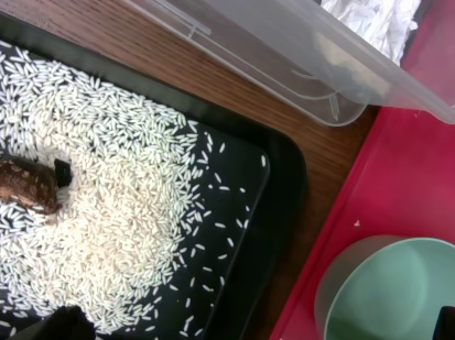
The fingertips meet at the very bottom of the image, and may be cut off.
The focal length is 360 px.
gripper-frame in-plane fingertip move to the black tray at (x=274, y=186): right by 8 mm, then down by 24 mm
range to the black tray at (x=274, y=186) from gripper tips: 145 mm
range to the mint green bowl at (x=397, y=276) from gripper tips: 210 mm
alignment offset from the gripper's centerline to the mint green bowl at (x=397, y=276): right by 104 mm, then down by 103 mm
